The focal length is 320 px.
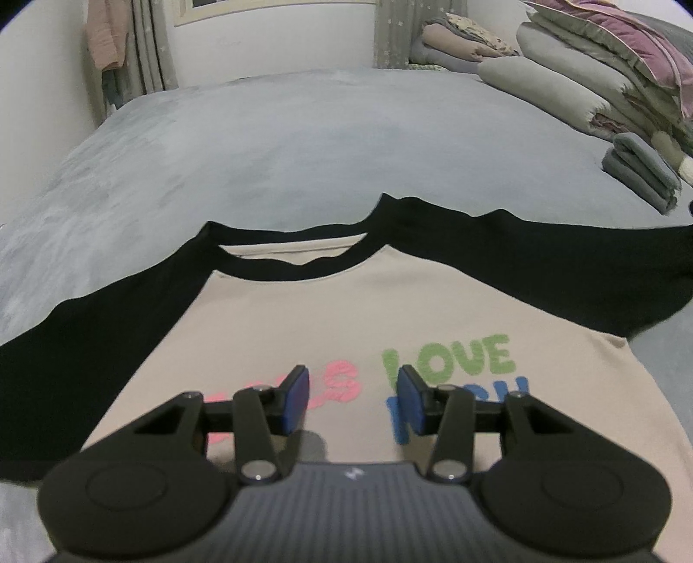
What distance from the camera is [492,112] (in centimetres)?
60.7

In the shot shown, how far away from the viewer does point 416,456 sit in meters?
0.14

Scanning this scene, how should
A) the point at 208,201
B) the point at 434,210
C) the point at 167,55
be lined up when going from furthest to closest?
1. the point at 167,55
2. the point at 208,201
3. the point at 434,210

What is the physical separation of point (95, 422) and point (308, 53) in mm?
2361

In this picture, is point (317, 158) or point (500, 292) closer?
point (500, 292)

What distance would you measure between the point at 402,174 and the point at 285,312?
22.9 centimetres

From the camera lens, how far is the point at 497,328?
184 millimetres

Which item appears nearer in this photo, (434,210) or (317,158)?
(434,210)

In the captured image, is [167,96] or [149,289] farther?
[167,96]

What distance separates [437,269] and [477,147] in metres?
0.32

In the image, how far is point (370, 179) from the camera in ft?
1.07

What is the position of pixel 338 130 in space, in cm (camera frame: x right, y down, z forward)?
(-2.6, -25.9, 44.6)

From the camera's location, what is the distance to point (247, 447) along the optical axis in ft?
0.22

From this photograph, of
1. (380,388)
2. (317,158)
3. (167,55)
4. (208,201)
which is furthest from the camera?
(167,55)

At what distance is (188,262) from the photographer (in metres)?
0.21

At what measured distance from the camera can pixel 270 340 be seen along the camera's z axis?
0.584ft

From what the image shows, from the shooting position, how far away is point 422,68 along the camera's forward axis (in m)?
1.67

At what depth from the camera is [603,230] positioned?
0.892 feet

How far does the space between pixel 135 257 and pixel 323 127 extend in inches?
13.81

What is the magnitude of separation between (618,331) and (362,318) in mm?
181

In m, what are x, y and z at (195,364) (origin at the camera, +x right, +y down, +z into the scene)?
(-0.090, 0.036, 0.164)

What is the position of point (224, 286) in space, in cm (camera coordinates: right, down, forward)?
(-8.7, -0.9, 20.2)

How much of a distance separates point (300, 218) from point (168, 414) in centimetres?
22.2
